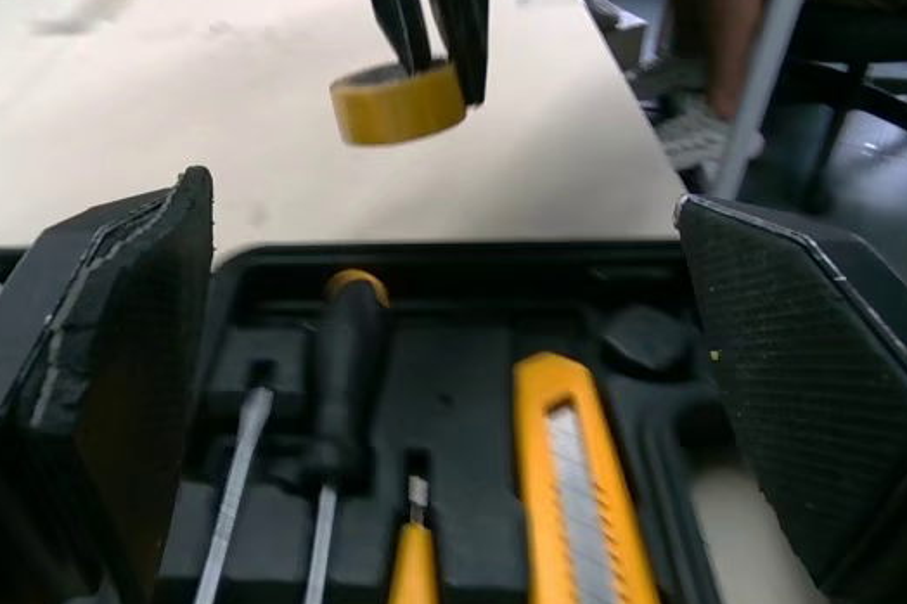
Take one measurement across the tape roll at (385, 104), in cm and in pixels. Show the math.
Physical size ≈ 4.8 cm
Endpoints: (336, 117), (459, 87)
Size in pixels = √((459 − 336)² + (117 − 87)²) = 127 px
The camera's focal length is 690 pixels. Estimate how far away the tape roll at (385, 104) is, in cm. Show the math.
Depth = focal length × physical size ÷ size in pixels = 690 × 4.8 ÷ 127 = 26.1 cm
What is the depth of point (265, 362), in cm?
23.0
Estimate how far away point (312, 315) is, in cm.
26.5
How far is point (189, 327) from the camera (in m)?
0.084
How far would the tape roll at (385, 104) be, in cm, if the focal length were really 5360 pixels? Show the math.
Depth = focal length × physical size ÷ size in pixels = 5360 × 4.8 ÷ 127 = 202.6 cm
